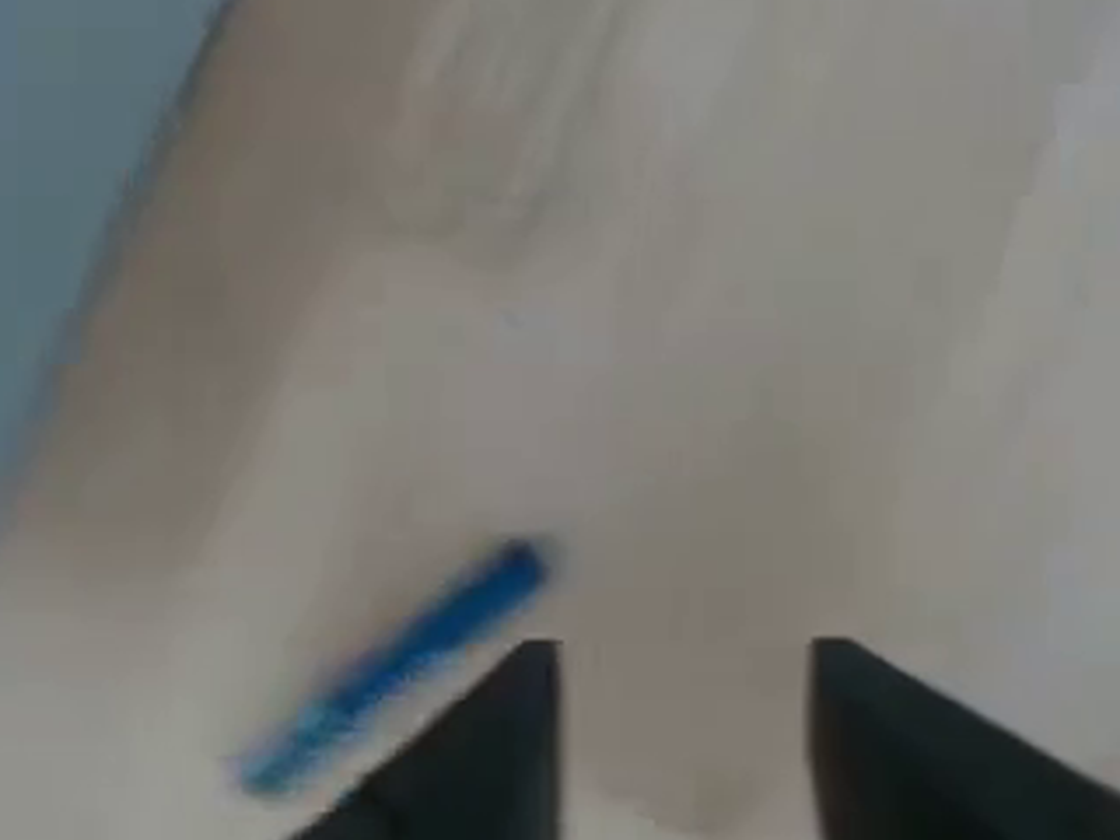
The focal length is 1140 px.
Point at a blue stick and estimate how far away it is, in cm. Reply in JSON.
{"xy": [393, 666], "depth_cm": 16.6}
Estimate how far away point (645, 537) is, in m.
0.163
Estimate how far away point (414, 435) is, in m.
0.166
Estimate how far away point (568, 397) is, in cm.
16.5
